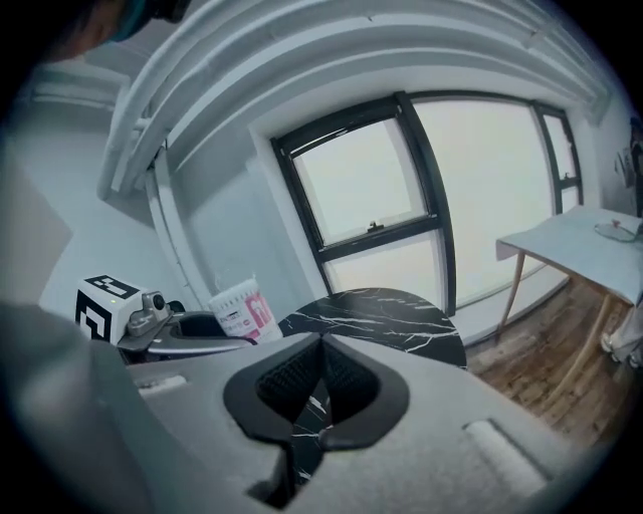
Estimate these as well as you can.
**Could you estimate how far the point at column 418, row 304 is from the camera in m?**
About 0.522 m

**Camera-to-point at column 301, row 157 range in m?**
About 0.936 m

**The point at column 301, row 157 from the point at column 418, row 304, distance in m?**
About 1.107 m

**What's the range from the camera to the point at column 331, row 273 in m?**
About 1.147 m

**the point at column 401, row 255 further from lens than the point at column 237, row 142
Yes or no?**
Yes

**Please determine how far apart the point at column 237, row 142 and the point at column 331, row 273 are. Answer in m.**
About 1.058 m

**Where along the depth axis is the point at column 319, row 187, counting from the camera in m?**
About 0.992 m

